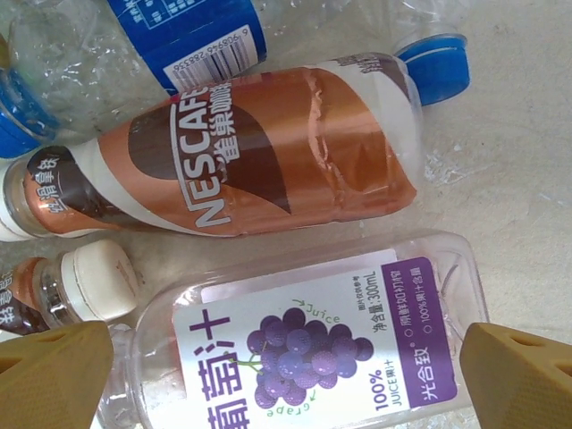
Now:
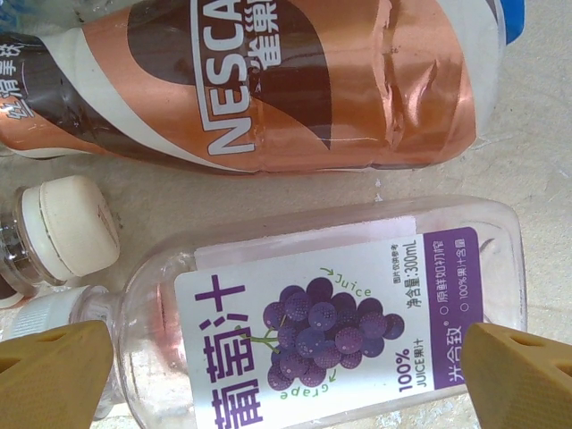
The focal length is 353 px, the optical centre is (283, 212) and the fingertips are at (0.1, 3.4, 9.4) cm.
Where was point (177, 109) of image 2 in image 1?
[167, 197]
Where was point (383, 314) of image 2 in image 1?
[353, 338]
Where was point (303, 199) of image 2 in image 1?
[294, 245]
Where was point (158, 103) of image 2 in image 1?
[153, 194]
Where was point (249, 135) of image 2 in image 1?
[225, 211]
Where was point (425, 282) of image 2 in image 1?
[388, 308]
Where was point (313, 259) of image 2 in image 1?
[286, 292]
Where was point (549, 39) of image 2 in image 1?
[511, 75]
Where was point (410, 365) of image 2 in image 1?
[383, 385]
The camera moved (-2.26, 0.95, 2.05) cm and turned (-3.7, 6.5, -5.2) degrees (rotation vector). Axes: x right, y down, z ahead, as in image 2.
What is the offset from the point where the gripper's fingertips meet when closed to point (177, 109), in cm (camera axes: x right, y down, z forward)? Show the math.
In image 1: (167, 197)
Lens distortion: small
With the camera's turn undone = (167, 197) rotated by (3.7, -6.5, 5.2) degrees = (123, 160)
Parallax in x = 123 − 177 = -54 px
Pixels from centre = 123 − 283 = -160 px
Depth = (focal length × move right − pixels from centre × move ahead) / parallax = (353 × (-2.26) − (-160) × 2.05) / (-54) = (-797.78 − (-328)) / (-54) = -469.78 / (-54) = 8.7 cm
Right of the camera = (x − centre x) × depth / focal length = (177 − 283) × 8.7 / 353 = -2.6 cm
Down from the camera = (y − centre y) × depth / focal length = (109 − 212) × 8.7 / 353 = -2.5 cm
Offset = (right, down, depth) − fingertips = (-2.6, -2.5, 8.7) − (0.1, 3.4, 9.4) = (-2.7, -5.9, -0.7) cm
Is that point where the fingertips would close? no
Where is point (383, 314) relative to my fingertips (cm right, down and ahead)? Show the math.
In image 1: (353, 338)
Lens distortion: small
With the camera's turn undone = (353, 338) rotated by (3.7, -6.5, 5.2) degrees = (301, 315)
Parallax in x = 301 − 383 = -82 px
Pixels from centre = 301 − 283 = 18 px
Depth = (focal length × move right − pixels from centre × move ahead) / parallax = (353 × (-2.26) − 18 × 2.05) / (-82) = (-797.78 − 36.9) / (-82) = -834.68 / (-82) = 10.2 cm
Right of the camera = (x − centre x) × depth / focal length = (383 − 283) × 10.2 / 353 = 2.9 cm
Down from the camera = (y − centre y) × depth / focal length = (314 − 212) × 10.2 / 353 = 2.9 cm
Offset = (right, down, depth) − fingertips = (2.9, 2.9, 10.2) − (0.1, 3.4, 9.4) = (2.8, -0.5, 0.8) cm
Is that point where the fingertips would close? maybe
